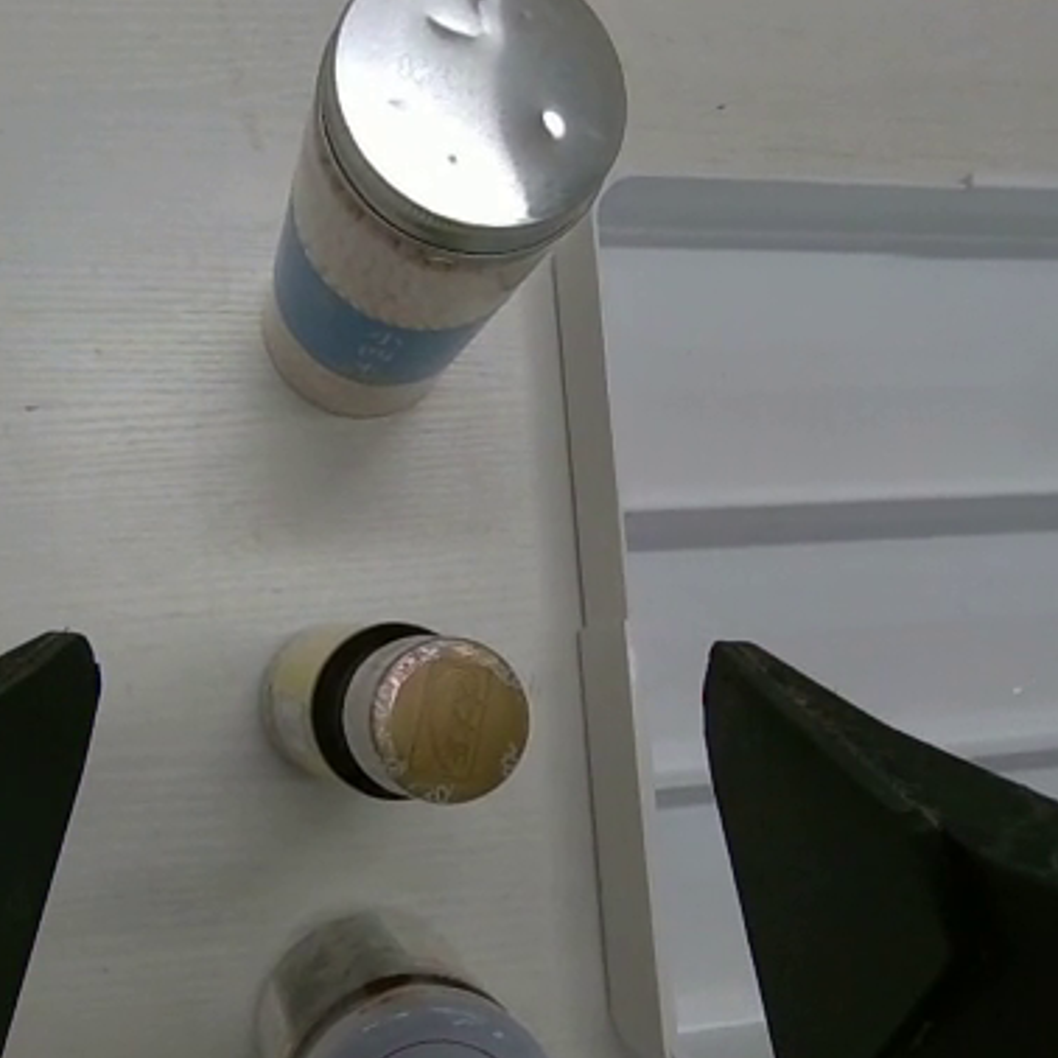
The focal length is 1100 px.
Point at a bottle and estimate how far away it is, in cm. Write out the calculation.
Position in the image: (468, 116)
Edge pixels: (302, 153), (577, 219)
Apparent size = sqrt((577 - 302)^2 + (219 - 153)^2) = 283 px
Real size: about 5.6 cm
Distance from the camera = focal length * real size / apparent size = 1100 * 5.6 / 283 = 21.8 cm
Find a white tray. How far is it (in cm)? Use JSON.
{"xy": [986, 452], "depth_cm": 38.6}
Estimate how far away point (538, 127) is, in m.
0.20
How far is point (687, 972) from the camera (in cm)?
33.6
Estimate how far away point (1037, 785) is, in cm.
37.1
